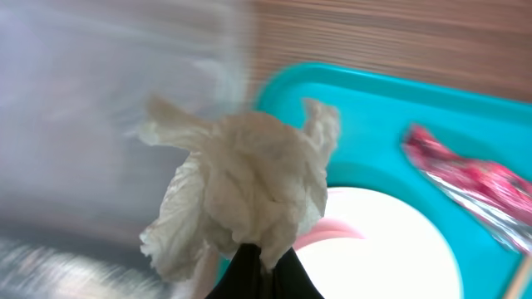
**Swiping the red wrapper away from the gripper: right or left, from the camera's view?**
right

**Of the two sideways gaps around the red wrapper, is the gap to the left border the smaller one?**
no

**Assuming identical actual sizes, which would cover fewer pixels: the white tissue or the red wrapper?**
the red wrapper

**Of the statements the white tissue is nearer or the red wrapper is nearer, regarding closeness to the lens, which one holds?**
the white tissue is nearer

